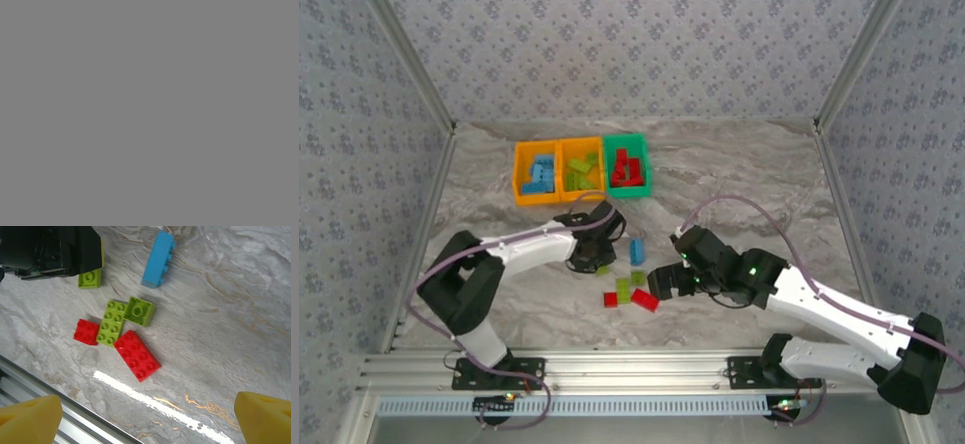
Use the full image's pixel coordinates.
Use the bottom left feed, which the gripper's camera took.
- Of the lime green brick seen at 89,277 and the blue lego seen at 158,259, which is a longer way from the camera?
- the lime green brick
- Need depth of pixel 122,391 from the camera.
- 251 millimeters
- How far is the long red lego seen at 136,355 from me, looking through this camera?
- 229 millimeters
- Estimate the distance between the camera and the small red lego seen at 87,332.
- 253 millimeters
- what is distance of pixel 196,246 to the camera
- 235 millimeters
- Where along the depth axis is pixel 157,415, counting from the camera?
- 235 millimeters
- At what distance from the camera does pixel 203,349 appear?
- 224 millimeters
